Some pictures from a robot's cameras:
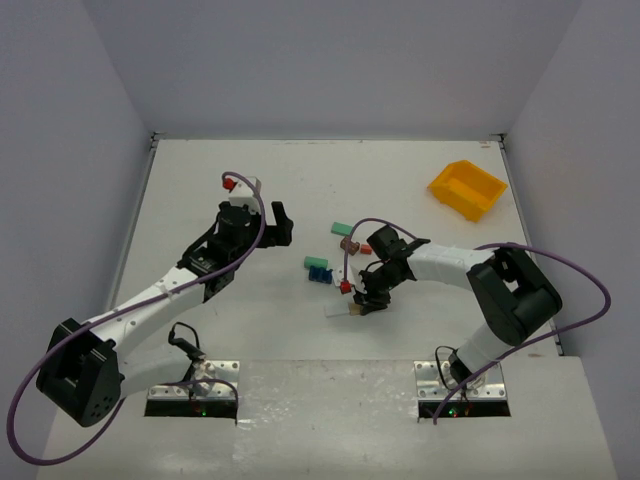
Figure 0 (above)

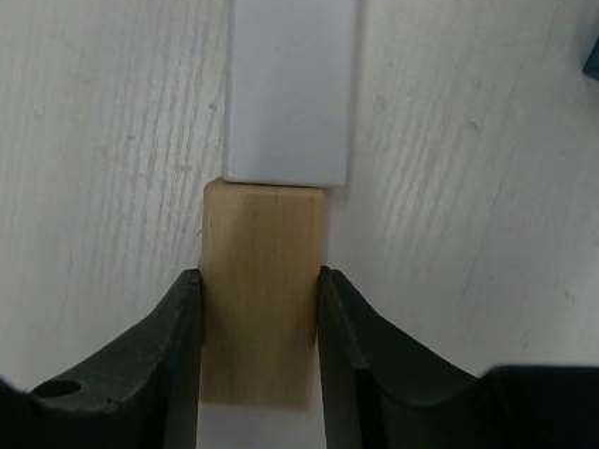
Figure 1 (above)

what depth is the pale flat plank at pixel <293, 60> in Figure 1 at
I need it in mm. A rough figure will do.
131mm
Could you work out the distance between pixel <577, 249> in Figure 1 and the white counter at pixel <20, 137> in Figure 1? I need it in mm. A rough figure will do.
149mm
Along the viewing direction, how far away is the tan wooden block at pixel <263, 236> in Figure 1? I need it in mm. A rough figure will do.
134mm
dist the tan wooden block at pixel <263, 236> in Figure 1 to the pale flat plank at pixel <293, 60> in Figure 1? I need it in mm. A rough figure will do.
43mm
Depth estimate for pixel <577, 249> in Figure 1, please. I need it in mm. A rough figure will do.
146mm
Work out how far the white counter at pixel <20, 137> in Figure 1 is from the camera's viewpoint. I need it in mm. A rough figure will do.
144mm
